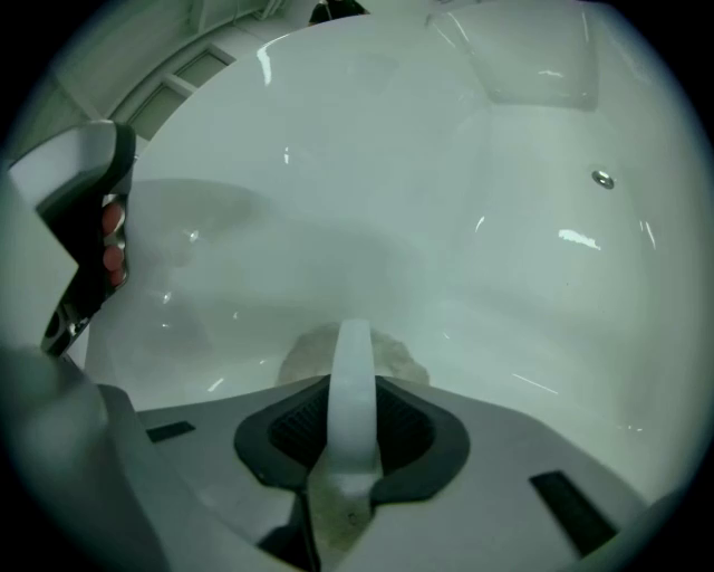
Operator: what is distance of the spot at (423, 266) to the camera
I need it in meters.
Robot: 0.297 meters
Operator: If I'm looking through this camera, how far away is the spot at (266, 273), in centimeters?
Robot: 26.2 centimeters
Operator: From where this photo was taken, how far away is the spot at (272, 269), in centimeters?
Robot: 26.4 centimeters
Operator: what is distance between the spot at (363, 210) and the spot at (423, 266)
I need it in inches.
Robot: 5.8 inches
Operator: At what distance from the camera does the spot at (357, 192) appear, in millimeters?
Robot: 273 millimeters
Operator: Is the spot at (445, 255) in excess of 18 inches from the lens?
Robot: No
